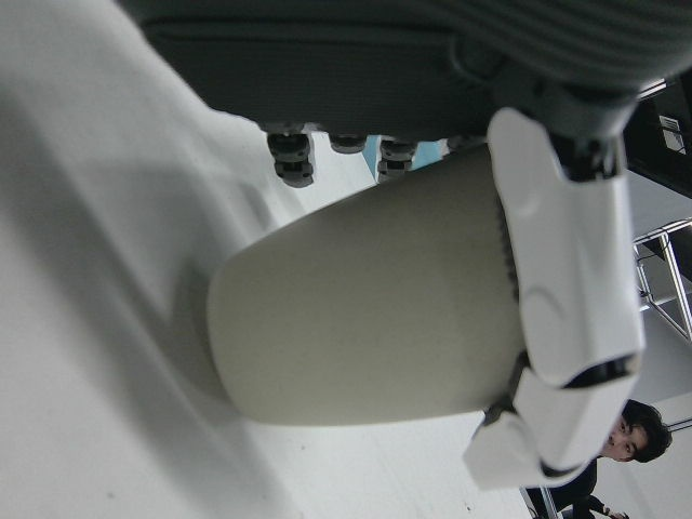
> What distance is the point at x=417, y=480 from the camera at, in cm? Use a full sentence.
In this image, the depth of the point at x=417, y=480 is roughly 30.6 centimetres.
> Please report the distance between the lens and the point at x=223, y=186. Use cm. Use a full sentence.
Relative to the camera, the point at x=223, y=186 sits at a depth of 21.4 centimetres.
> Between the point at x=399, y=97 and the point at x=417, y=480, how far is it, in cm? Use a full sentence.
From the point at x=417, y=480 to the point at x=399, y=97 it is 27.6 centimetres.
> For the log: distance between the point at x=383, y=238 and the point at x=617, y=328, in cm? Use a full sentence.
A string stretched from the point at x=383, y=238 to the point at x=617, y=328 would measure 5.2 centimetres.
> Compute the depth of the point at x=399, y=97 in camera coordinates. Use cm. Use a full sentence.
The point at x=399, y=97 appears at a camera distance of 8.7 centimetres.
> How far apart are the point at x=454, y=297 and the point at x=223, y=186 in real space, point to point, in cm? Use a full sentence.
distance from the point at x=454, y=297 to the point at x=223, y=186 is roughly 13.7 centimetres
